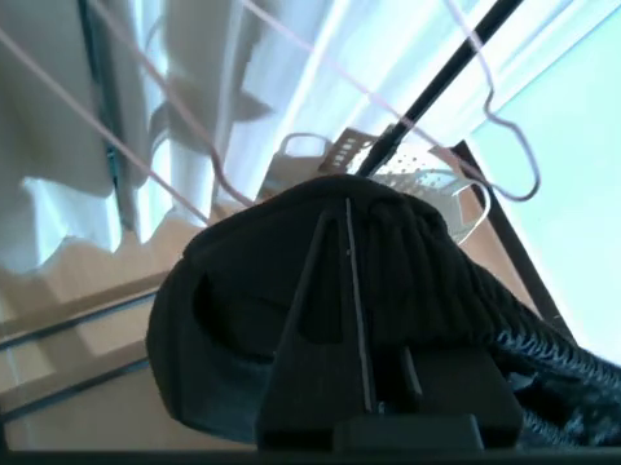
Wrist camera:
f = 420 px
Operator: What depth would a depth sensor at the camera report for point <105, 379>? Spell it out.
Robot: One hundred eleven centimetres
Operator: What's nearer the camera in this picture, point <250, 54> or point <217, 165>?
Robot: Point <250, 54>
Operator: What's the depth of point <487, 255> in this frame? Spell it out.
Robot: One hundred sixty-five centimetres
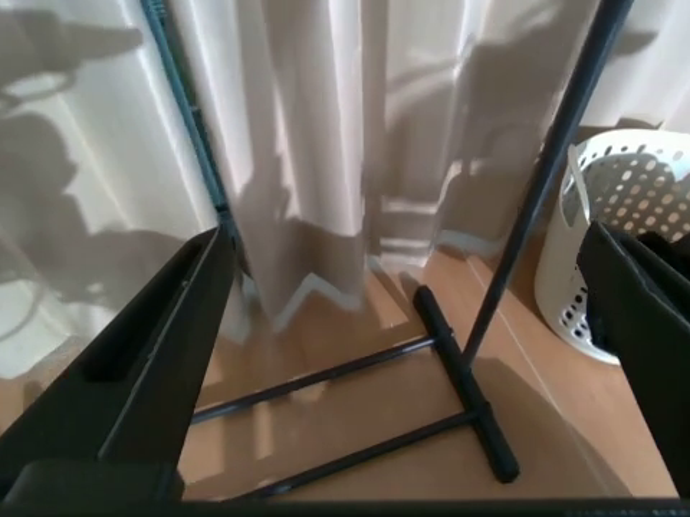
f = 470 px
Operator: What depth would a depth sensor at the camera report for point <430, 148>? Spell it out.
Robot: Seventy-seven centimetres
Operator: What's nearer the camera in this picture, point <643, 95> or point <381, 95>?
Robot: Point <381, 95>
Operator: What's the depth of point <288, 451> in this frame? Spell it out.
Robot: Eighty-five centimetres
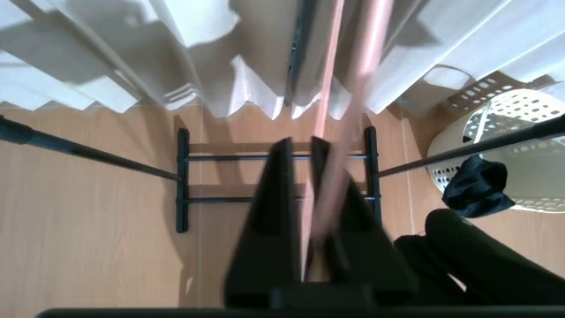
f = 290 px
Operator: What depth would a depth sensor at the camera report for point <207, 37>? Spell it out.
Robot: Sixty-three centimetres
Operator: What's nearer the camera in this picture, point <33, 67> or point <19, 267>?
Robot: Point <33, 67>
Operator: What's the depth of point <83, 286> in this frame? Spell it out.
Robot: One hundred six centimetres
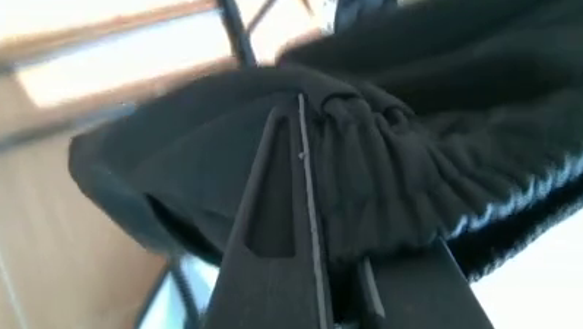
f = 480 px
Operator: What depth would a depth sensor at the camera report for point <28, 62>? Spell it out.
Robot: One hundred six centimetres
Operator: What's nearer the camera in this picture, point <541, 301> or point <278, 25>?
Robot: Point <278, 25>
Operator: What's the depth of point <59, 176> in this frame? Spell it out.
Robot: One hundred seven centimetres
